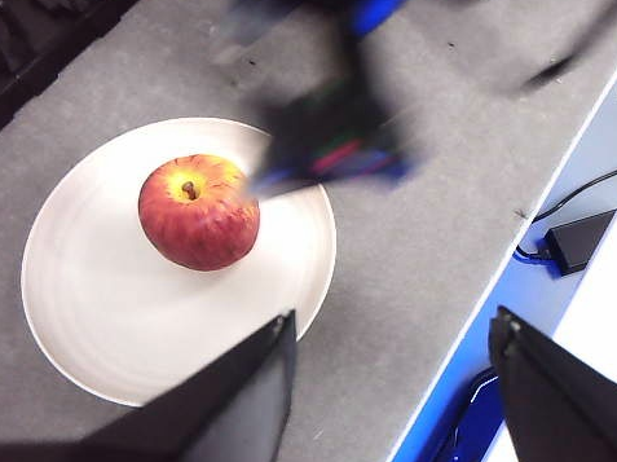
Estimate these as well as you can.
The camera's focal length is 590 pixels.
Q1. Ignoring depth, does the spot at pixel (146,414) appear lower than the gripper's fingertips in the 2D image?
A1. Yes.

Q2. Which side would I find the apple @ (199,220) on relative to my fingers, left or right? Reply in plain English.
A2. Left for the apple @ (199,220).

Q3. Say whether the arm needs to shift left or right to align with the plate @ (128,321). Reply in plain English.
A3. Easy: left.

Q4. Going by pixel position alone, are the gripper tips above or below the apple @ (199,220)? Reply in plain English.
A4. In the image, the gripper tips are below the apple @ (199,220).

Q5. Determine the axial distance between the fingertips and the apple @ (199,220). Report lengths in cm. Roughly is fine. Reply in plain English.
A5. It's 20 centimetres.

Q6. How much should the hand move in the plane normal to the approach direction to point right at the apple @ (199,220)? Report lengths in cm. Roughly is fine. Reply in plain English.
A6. It's 11 centimetres left and 5 centimetres down in the gripper's frame.

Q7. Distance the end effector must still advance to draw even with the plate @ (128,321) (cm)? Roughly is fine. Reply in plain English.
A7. 22 centimetres ahead.

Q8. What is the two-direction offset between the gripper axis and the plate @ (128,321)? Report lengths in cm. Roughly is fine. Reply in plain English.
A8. The alignment correction needed for the plate @ (128,321) in the gripper's frame is 18 centimetres left and 13 centimetres down.

